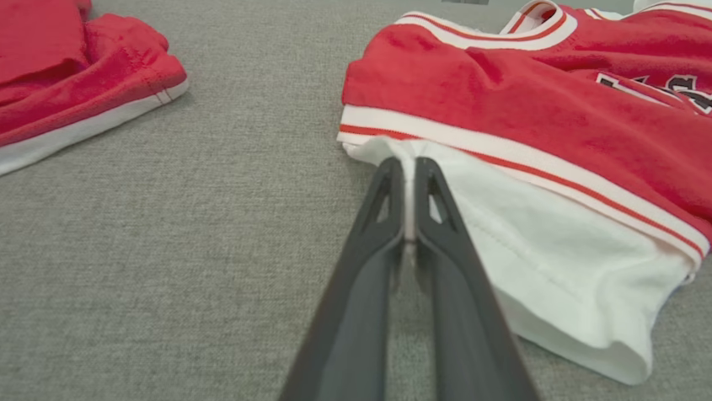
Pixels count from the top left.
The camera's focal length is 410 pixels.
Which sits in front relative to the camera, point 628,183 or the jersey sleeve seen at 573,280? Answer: the jersey sleeve seen at 573,280
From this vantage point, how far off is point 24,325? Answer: about 146 millimeters
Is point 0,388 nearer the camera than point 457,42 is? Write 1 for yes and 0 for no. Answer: 1
